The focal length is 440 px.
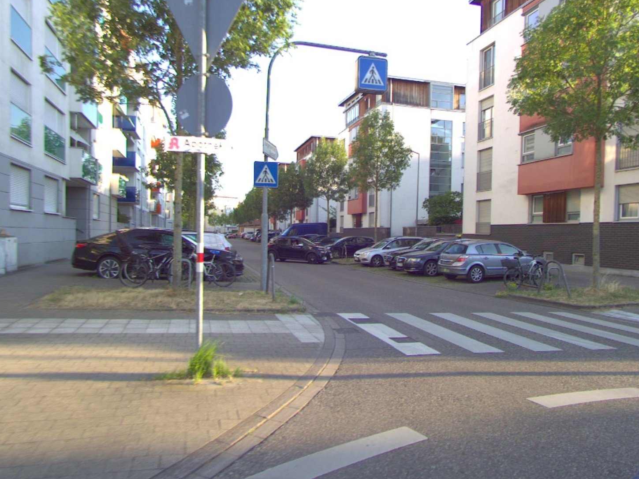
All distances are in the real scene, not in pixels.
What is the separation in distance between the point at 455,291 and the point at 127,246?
29.3 ft

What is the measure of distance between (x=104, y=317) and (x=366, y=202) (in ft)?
117

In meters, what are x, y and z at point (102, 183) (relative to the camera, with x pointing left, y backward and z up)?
(12.96, -25.94, 3.24)

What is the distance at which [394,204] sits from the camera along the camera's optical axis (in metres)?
38.8

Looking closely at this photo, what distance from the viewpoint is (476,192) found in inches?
995

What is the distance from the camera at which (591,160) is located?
17.5 meters

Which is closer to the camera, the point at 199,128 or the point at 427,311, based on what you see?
the point at 199,128

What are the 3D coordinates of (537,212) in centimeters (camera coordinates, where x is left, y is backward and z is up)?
(-1039, -2108, 123)

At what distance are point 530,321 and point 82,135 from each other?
72.3ft

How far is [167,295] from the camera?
8638 millimetres

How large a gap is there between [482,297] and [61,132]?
1771 centimetres

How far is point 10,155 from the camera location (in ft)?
43.2

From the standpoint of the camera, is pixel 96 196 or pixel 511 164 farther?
pixel 96 196

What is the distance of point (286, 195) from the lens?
48995 millimetres

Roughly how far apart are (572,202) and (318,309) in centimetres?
1532

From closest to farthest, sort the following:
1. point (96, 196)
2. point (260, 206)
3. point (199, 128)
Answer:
point (199, 128)
point (96, 196)
point (260, 206)

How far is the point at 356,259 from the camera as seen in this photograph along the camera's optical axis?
23.6m

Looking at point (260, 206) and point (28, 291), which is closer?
point (28, 291)

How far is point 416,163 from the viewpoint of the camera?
39253 mm

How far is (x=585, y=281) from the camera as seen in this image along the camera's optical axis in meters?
14.3

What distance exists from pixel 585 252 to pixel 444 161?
904 inches

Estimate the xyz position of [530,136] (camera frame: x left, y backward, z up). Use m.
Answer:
(-10.00, -20.95, 4.71)

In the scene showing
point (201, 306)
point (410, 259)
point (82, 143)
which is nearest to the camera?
point (201, 306)
